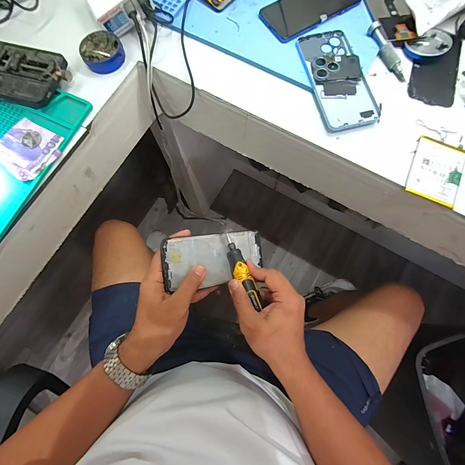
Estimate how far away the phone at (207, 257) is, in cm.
38.2
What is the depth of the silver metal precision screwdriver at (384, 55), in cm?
39.8
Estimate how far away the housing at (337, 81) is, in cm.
38.8
